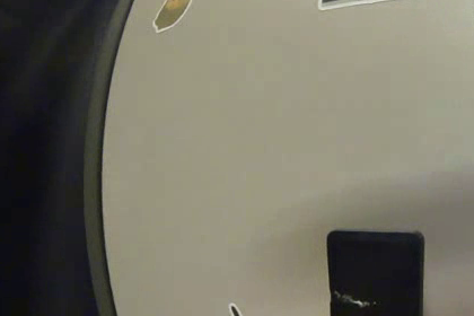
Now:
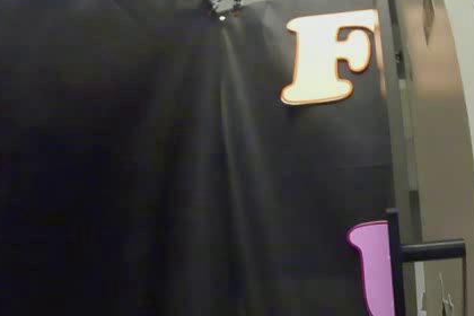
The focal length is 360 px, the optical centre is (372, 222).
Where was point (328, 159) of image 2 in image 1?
hidden
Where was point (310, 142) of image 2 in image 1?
hidden
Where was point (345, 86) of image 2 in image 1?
hidden
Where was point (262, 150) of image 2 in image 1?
hidden
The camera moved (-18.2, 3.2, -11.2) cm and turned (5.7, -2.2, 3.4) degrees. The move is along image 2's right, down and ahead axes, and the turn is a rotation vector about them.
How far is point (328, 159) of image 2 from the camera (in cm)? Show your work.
In image 1: hidden, so can't triangulate
Estimated depth ≈ 76.8 cm
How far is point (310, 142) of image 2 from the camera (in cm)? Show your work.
In image 1: hidden, so can't triangulate
Estimated depth ≈ 76.5 cm
